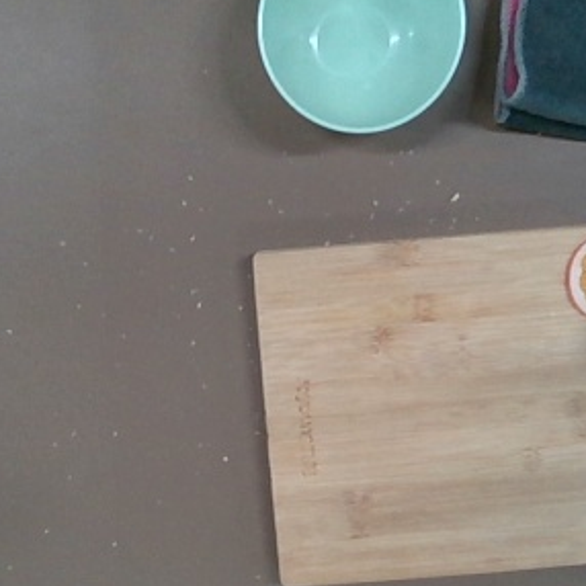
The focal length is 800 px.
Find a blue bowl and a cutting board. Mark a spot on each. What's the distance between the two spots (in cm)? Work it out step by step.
Blue bowl: at (359, 11), depth ≈ 48.8 cm
Cutting board: at (441, 445), depth ≈ 54.2 cm
Offset in the image plane ≈ 28.3 cm
Depth offset = 54.2 - 48.8 = 5.4 cm
Total distance = sqrt(offset in the image plane^2 + depth offset^2) = sqrt(28.3^2 + 5.4^2) = 28.8 cm
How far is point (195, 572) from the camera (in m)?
0.574
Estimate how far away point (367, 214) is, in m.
0.527
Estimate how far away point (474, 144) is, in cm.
51.9
